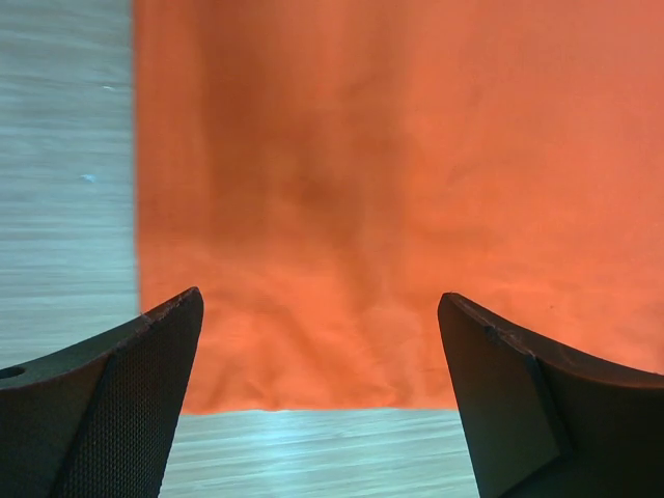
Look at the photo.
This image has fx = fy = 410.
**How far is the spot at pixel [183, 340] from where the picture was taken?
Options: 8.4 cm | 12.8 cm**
12.8 cm

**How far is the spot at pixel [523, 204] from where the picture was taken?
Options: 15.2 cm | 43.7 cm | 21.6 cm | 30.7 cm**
21.6 cm

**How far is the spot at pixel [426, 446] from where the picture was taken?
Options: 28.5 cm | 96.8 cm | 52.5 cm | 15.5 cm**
28.5 cm

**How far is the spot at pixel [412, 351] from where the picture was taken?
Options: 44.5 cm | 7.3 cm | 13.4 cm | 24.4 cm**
24.4 cm

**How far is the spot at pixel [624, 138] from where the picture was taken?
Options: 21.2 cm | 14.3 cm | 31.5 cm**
21.2 cm

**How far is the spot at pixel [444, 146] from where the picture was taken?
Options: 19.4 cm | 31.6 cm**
19.4 cm

